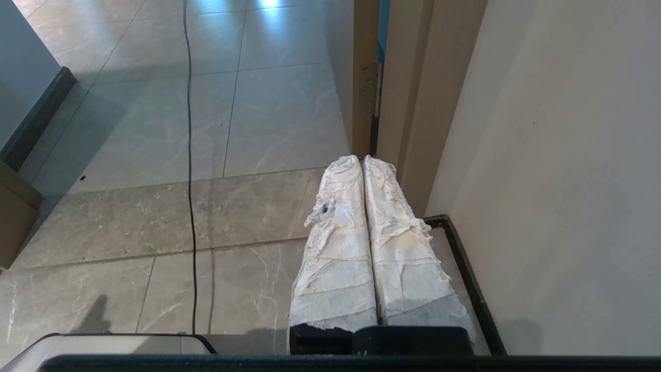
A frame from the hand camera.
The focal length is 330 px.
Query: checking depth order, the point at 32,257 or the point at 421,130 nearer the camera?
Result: The point at 421,130
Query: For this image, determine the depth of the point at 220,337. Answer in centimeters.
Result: 72.8 cm
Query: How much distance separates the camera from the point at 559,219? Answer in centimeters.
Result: 50.9 cm
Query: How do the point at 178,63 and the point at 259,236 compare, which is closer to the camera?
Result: The point at 259,236
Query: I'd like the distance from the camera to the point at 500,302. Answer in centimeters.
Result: 69.9 cm
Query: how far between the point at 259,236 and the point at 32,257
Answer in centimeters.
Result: 59.0 cm
